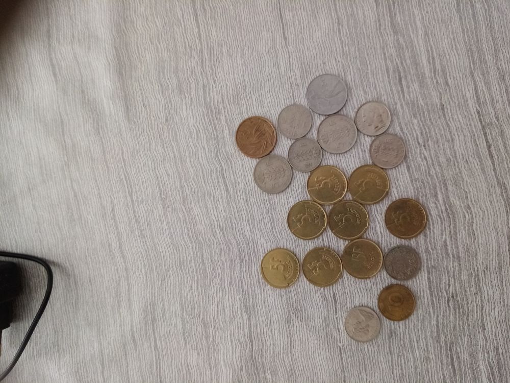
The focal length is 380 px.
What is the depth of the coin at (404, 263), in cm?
23.1
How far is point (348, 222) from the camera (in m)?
0.233
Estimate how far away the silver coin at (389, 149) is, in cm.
23.5
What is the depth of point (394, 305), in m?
0.230
